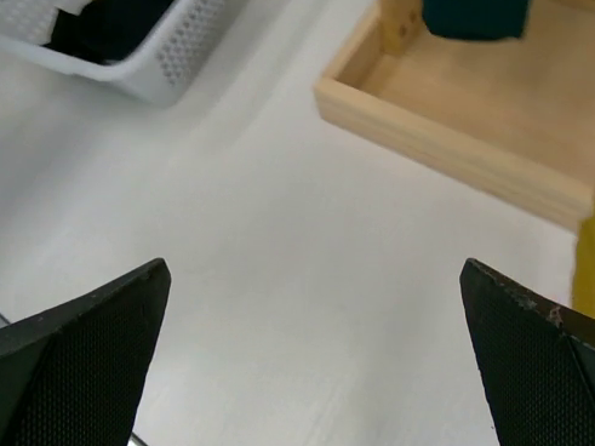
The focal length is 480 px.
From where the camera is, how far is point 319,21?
508mm

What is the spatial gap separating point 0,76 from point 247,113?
13.22 inches

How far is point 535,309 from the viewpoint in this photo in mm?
101

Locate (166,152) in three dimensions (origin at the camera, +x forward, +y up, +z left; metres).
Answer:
(0.485, 0.072, 0.132)

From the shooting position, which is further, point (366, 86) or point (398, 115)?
point (366, 86)

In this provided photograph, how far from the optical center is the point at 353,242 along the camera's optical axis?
15.88 inches

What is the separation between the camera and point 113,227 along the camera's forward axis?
464 mm

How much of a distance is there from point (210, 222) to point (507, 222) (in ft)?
0.85

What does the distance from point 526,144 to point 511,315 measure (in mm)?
335

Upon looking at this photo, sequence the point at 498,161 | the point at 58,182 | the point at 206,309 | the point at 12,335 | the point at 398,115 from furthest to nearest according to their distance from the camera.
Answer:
the point at 58,182, the point at 206,309, the point at 398,115, the point at 498,161, the point at 12,335

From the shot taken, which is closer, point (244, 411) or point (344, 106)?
point (244, 411)

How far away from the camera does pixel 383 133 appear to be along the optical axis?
1.341ft

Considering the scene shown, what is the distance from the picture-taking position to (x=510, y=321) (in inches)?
4.33

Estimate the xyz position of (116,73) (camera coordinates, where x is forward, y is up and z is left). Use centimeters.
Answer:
(39.8, 12.5, 15.0)

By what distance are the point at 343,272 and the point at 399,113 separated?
13.9 centimetres

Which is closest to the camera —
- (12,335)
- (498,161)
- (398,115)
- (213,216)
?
(12,335)

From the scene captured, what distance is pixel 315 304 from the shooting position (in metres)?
0.39

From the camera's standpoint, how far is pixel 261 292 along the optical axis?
15.97 inches

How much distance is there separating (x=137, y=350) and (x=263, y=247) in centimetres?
29.3

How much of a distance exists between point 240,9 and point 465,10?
29.1 cm

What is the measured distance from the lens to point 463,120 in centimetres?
41.9

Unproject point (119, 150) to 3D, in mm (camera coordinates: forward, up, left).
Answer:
(499, 75, 184)

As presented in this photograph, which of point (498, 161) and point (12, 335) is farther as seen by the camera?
point (498, 161)
